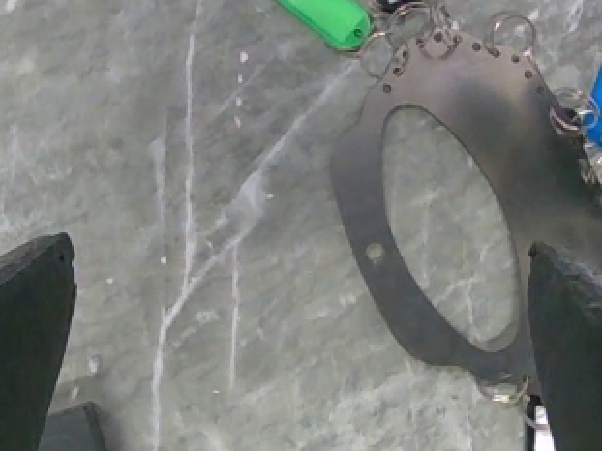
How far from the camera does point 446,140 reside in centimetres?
37.7

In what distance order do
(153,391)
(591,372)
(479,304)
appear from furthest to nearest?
(479,304)
(153,391)
(591,372)

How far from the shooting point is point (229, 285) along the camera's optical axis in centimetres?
35.5

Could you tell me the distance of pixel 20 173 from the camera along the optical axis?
1.141 feet

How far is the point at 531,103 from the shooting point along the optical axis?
0.39 meters

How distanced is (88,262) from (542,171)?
0.674 ft

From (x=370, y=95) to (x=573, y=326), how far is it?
10.37 inches

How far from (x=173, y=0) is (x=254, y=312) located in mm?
141

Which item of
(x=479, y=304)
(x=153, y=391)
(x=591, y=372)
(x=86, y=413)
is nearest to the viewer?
(x=591, y=372)

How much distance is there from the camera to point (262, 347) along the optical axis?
1.159ft

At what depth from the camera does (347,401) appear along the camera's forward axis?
356 mm

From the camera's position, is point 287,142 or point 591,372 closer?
point 591,372

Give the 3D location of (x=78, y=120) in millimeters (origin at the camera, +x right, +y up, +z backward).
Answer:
(-93, 44, -354)

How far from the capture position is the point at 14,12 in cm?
35.5

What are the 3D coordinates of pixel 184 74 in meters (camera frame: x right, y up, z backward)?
(-0.050, 0.066, -0.363)

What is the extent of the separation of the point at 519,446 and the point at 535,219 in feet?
0.33

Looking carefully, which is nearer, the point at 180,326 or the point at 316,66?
the point at 180,326

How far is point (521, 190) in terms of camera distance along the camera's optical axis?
0.38m

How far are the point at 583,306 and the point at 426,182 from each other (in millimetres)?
260

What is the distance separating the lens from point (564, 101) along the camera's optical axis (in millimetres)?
389

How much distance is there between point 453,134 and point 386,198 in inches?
1.74

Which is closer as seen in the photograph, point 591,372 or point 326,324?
point 591,372

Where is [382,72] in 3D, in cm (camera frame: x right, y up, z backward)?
(3.7, 7.0, -37.6)
